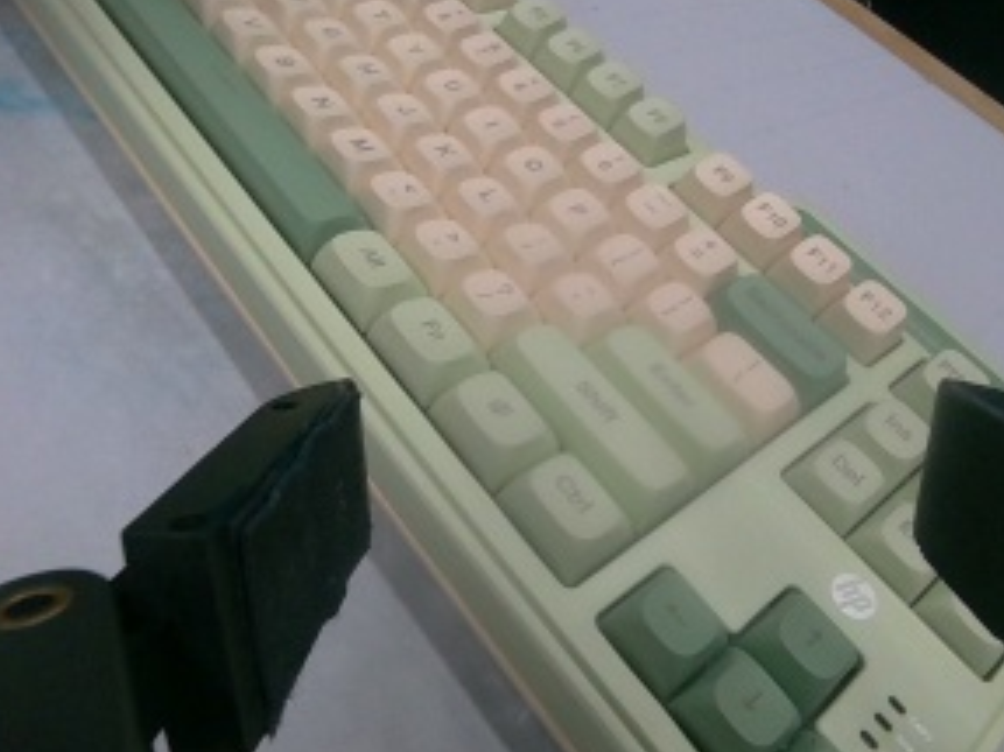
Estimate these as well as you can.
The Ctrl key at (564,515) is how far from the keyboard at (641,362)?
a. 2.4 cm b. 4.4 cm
b.
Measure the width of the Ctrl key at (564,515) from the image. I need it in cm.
1.6 cm
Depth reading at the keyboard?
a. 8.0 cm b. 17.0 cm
b.
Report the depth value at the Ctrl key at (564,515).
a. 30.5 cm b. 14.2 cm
b.
